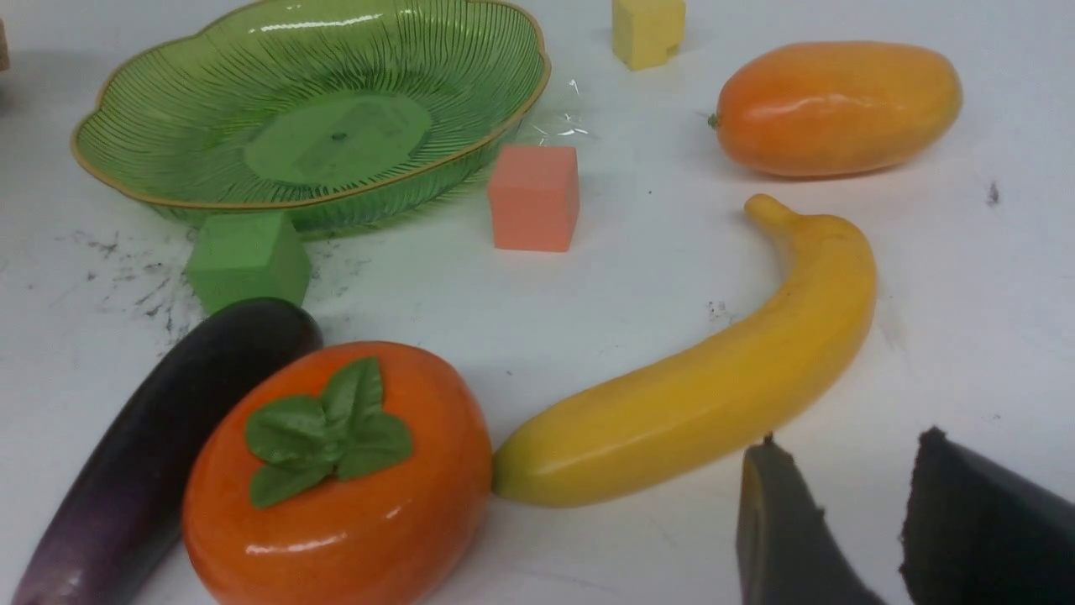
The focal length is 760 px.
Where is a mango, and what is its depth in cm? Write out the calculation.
Position in the image: (834, 107)
Edges: (715, 112), (962, 105)
Size in the image = sqrt((962 - 715)^2 + (112 - 105)^2) = 247 px
True size ≈ 11.6 cm
Depth = focal length * true size / size in the image = 760 * 11.6 / 247 = 35.7 cm
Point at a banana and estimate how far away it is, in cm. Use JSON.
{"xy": [684, 410], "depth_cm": 24.7}
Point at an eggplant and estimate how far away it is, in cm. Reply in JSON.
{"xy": [113, 530], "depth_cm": 22.5}
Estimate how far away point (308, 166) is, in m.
0.43
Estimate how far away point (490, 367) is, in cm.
30.6
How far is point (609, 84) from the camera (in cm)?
47.8
